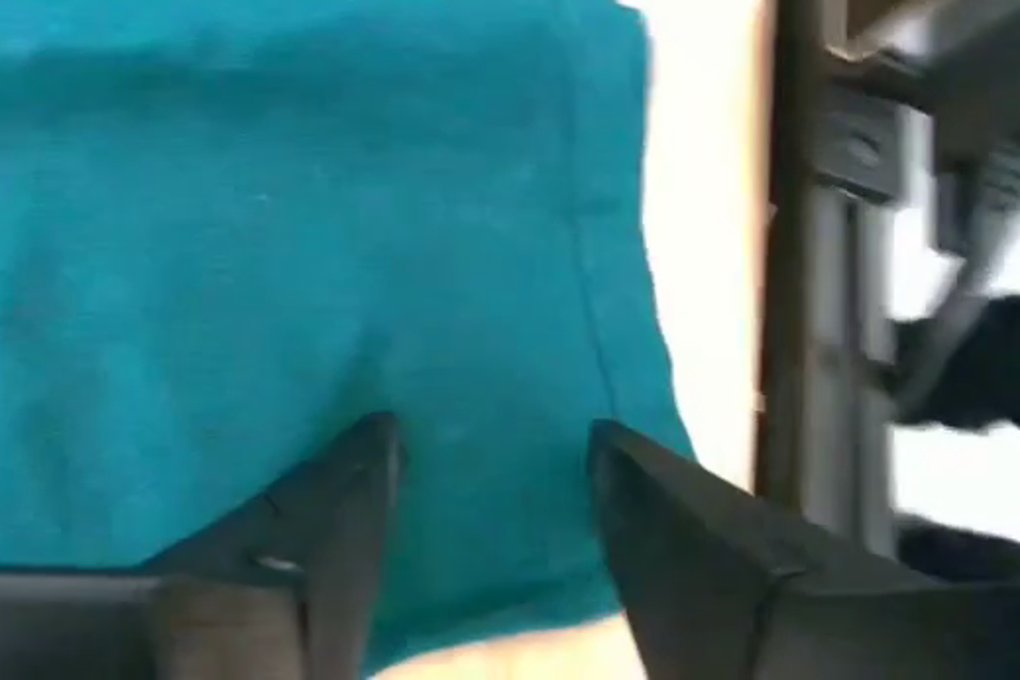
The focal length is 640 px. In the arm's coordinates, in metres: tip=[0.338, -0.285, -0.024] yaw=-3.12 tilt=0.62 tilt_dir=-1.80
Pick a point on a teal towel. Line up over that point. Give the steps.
Teal towel: pixel (219, 209)
Where the gripper would land: (486, 444)
Error right in the picture ≈ -0.045 m
Error up in the picture ≈ 0.035 m
Picture right, in the arm's axes = (cos(yaw), sin(yaw)) = (cos(-3.12), sin(-3.12)) = (-1.000, -0.022)
Picture up, in the arm's axes = (-sin(yaw), cos(yaw)) = (0.022, -1.000)
Move = error right · picture right + error up · picture up = -0.045 · (-1.000, -0.022) + 0.035 · (0.022, -1.000) = (0.046, -0.034) m
Goal = tip + move = (0.338, -0.285) + (0.046, -0.034) = (0.384, -0.319) m
Distance to move = √(0.046² + (-0.034)²) = 0.057 m
Lined up before moving (within 0.02 m)? 0.057 ≥ 0.02, so no
